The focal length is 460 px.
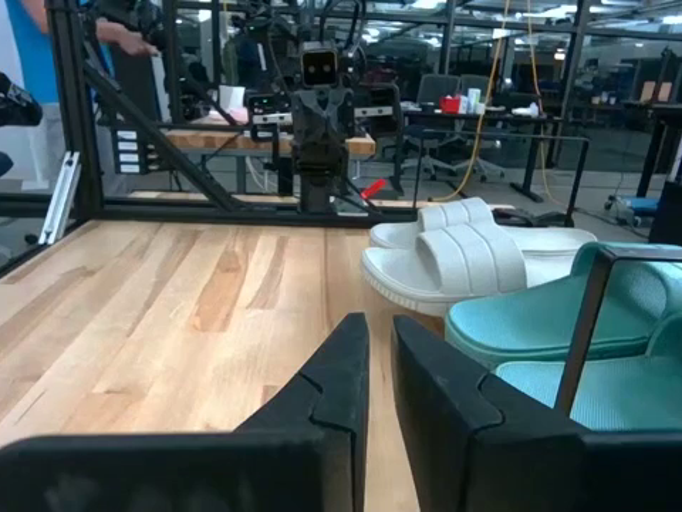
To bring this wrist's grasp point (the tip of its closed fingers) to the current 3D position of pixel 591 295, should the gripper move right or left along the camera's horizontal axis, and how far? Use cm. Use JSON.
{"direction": "right", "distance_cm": 8.8}

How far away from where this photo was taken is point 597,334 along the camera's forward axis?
12.70 inches

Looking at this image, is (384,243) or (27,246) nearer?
(384,243)

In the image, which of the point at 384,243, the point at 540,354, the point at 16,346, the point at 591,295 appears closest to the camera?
the point at 591,295

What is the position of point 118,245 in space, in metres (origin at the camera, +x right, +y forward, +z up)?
(-0.312, 0.650, 0.015)

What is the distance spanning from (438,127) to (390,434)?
4.537 metres

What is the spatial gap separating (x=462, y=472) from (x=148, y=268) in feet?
1.889

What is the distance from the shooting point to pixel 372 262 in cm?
45.0

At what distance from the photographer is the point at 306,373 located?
0.075 meters

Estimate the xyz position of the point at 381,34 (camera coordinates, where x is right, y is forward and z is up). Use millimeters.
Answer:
(416, 4723, 2271)

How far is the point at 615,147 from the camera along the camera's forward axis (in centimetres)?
477.9

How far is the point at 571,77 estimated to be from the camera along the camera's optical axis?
15.045ft

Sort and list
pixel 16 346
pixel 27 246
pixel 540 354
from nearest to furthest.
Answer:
1. pixel 540 354
2. pixel 16 346
3. pixel 27 246

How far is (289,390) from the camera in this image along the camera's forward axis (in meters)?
0.070

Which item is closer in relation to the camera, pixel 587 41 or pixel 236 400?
pixel 236 400

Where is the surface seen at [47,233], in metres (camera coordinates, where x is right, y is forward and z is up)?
(-0.409, 0.645, 0.031)

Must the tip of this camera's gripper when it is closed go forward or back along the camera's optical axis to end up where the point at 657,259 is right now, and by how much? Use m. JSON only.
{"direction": "forward", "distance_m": 0.066}

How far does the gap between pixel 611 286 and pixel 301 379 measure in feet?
1.225

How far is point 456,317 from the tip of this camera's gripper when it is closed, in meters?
0.256

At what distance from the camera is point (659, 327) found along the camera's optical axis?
0.307 metres

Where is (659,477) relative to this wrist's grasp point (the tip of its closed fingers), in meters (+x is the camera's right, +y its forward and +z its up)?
(0.014, -0.073, 0.000)

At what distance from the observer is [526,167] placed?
4881mm

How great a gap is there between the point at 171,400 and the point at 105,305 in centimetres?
18.6

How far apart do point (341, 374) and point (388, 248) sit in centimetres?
43.9

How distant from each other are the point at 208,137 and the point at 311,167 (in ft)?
3.679

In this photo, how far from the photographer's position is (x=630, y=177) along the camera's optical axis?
4.831 m

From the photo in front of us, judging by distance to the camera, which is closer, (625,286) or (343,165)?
(625,286)
